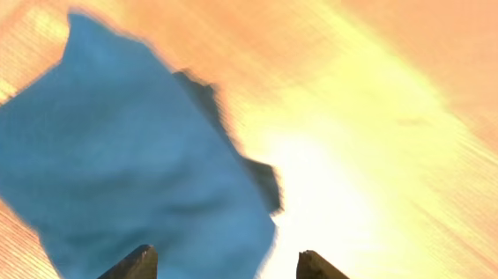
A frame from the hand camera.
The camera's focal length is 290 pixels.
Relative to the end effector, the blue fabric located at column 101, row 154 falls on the left.
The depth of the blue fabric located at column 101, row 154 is thirteen inches.
